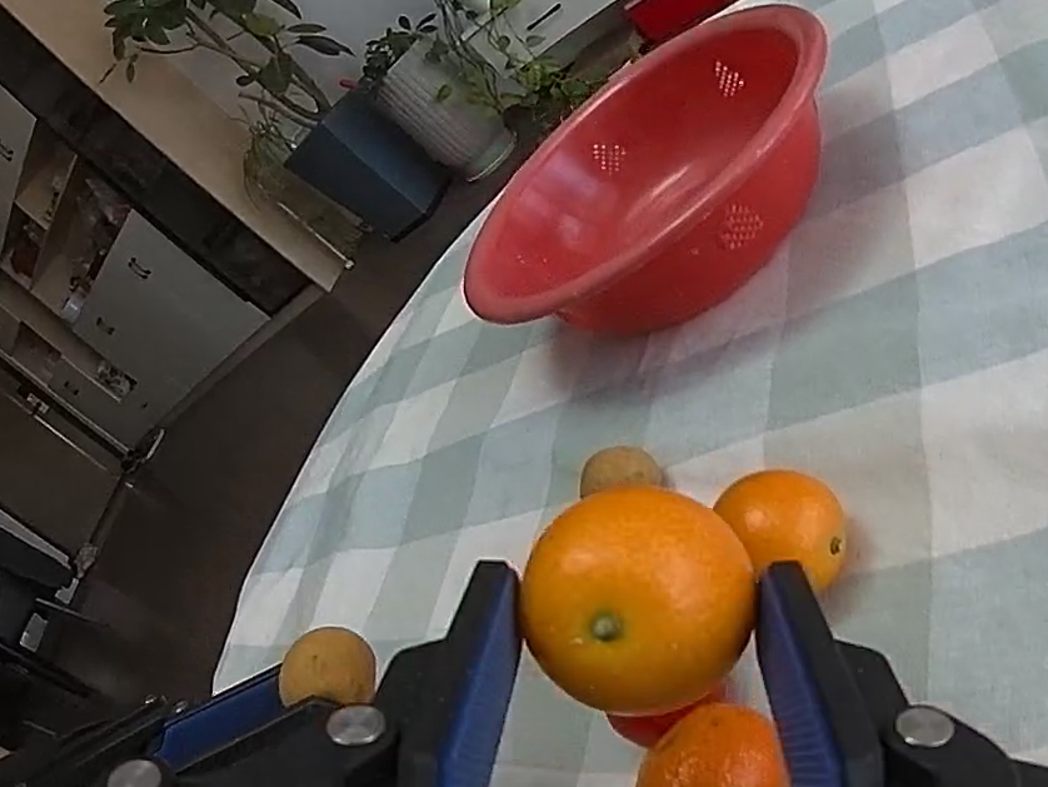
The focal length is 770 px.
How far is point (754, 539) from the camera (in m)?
0.188
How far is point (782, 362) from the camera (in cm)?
26.0
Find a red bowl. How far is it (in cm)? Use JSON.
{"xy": [622, 194], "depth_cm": 40.6}
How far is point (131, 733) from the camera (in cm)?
16.9
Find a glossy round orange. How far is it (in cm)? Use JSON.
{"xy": [635, 583], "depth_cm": 10.8}
